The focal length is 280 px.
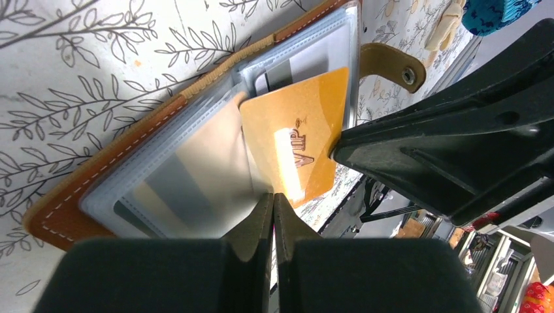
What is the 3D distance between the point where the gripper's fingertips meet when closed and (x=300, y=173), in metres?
0.018

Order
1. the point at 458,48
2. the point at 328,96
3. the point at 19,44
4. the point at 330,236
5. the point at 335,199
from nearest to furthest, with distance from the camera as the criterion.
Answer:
1. the point at 19,44
2. the point at 328,96
3. the point at 335,199
4. the point at 330,236
5. the point at 458,48

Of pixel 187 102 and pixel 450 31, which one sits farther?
pixel 450 31

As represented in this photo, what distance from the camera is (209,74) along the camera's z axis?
0.332 ft

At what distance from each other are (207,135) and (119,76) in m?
0.033

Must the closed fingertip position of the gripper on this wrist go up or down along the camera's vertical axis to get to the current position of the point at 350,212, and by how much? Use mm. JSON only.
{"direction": "down", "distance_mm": 44}

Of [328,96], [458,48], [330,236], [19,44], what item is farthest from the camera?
[458,48]

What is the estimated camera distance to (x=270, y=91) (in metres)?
0.114

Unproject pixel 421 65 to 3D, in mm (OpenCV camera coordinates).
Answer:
(78, -51, 151)

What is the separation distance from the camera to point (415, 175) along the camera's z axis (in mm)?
159

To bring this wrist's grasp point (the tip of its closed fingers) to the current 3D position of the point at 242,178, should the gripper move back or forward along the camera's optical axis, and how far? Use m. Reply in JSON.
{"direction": "back", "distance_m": 0.021}

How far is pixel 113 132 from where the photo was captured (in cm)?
8.7

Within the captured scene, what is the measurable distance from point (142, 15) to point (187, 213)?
6.9cm

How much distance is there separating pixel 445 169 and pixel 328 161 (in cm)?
6.2

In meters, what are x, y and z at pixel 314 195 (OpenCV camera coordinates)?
(0.022, 0.022, 0.173)

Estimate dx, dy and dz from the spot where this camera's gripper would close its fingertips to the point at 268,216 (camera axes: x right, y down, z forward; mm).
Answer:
(-1, 3, -42)

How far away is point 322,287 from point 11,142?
83 mm

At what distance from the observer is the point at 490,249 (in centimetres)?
350.8

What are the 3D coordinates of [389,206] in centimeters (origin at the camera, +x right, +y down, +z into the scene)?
(17.6, 7.5, 44.6)

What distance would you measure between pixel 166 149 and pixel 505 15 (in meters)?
0.375

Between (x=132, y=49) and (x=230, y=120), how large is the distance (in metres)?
0.040

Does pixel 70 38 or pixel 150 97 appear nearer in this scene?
pixel 70 38

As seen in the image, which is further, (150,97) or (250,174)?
(250,174)

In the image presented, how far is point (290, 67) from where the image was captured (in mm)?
115

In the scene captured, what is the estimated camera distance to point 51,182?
80 mm

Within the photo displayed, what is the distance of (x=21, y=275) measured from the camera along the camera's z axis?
0.277 ft

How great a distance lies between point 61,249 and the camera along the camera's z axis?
0.274ft
